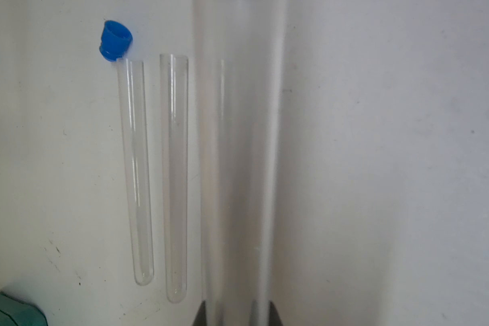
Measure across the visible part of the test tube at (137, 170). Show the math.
Actual size ≈ 15.5 cm
Edge pixels: (129, 59), (146, 284)
Size in pixels = √((146 − 129)² + (284 − 59)²) = 226 px
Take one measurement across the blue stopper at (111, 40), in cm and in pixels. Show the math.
Actual size ≈ 1.7 cm
Edge pixels: (101, 38), (129, 45)
Size in pixels = √((129 − 101)² + (45 − 38)²) = 29 px
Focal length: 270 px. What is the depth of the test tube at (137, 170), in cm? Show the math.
Depth = focal length × actual size ÷ size in pixels = 270 × 15.5 ÷ 226 = 18.5 cm
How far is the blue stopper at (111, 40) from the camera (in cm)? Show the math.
Depth = focal length × actual size ÷ size in pixels = 270 × 1.7 ÷ 29 = 15.8 cm
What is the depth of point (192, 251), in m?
0.177
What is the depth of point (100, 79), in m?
0.197
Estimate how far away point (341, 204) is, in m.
0.120
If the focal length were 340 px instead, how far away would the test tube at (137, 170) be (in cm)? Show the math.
Depth = focal length × actual size ÷ size in pixels = 340 × 15.5 ÷ 226 = 23.3 cm
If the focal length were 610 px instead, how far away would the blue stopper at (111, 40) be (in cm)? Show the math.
Depth = focal length × actual size ÷ size in pixels = 610 × 1.7 ÷ 29 = 35.8 cm
